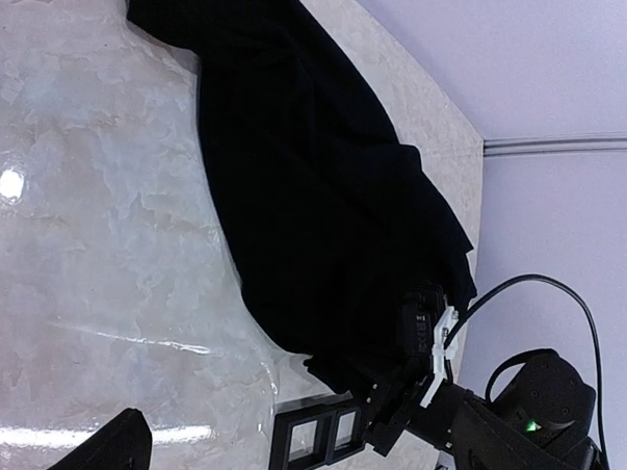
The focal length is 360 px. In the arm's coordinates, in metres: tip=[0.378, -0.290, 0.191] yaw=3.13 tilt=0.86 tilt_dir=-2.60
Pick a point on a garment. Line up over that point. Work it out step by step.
Garment: at (315, 184)
Going straight down, the gripper lands at: (108, 317)
Error right in the picture ~ 0.179 m
Error up in the picture ~ 0.101 m
Picture right, in the arm's axes = (cos(yaw), sin(yaw)) = (cos(3.13), sin(3.13)) = (-1.000, 0.012)
Picture up, in the arm's axes = (-sin(yaw), cos(yaw)) = (-0.012, -1.000)
Move = error right * picture right + error up * picture up = 0.179 * (-1.000, 0.012) + 0.101 * (-0.012, -1.000) = (-0.180, -0.099) m
Target = tip + move = (0.378, -0.290) + (-0.180, -0.099) = (0.198, -0.389) m
Distance to move = sqrt((-0.180)**2 + (-0.099)**2) = 0.205 m
Lined up to begin with (within 0.02 m)? 0.205 >= 0.02, so no
